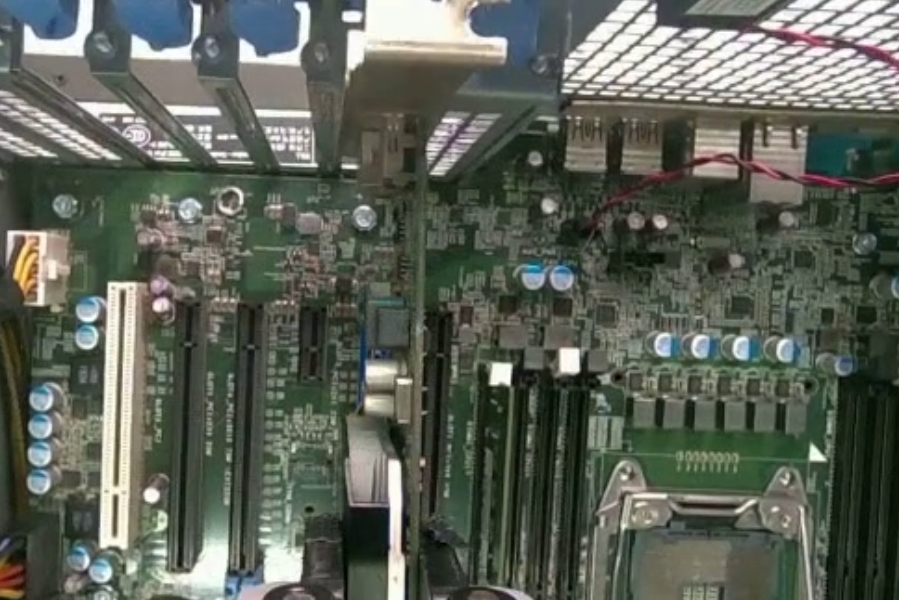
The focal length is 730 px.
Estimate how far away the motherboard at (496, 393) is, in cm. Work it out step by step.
Real span ≈ 27.6 cm
Opposite edges: (34, 362), (846, 418)
Span in pixels = sqrt((846 - 34)^2 + (418 - 362)^2) = 814 px
Distance = focal length * real span / span in pixels = 730 * 27.6 / 814 = 24.8 cm
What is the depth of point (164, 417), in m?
0.245
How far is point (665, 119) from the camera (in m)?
0.221
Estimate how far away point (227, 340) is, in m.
0.245
